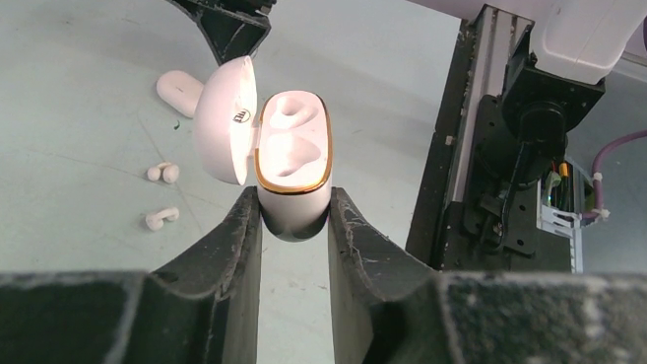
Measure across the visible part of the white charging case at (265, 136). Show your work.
True span ≈ 4.8 cm
Opposite edges: (206, 82), (329, 196)
Span in pixels = √((329 − 206)² + (196 − 82)²) = 168 px
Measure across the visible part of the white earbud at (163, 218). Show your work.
True span ≈ 2.7 cm
Opposite edges: (147, 224), (178, 213)
Span in pixels = √((178 − 147)² + (224 − 213)²) = 33 px
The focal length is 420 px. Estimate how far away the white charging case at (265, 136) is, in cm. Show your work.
Depth = focal length × true span / span in pixels = 420 × 4.8 / 168 = 12.0 cm
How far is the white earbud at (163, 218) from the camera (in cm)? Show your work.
Depth = focal length × true span / span in pixels = 420 × 2.7 / 33 = 34.4 cm
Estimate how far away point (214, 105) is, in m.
0.12
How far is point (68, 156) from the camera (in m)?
0.39
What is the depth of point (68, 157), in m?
0.39
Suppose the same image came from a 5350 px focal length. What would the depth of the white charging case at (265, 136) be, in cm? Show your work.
Depth = focal length × true span / span in pixels = 5350 × 4.8 / 168 = 152.9 cm
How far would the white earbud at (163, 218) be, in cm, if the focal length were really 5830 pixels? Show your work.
Depth = focal length × true span / span in pixels = 5830 × 2.7 / 33 = 477.0 cm
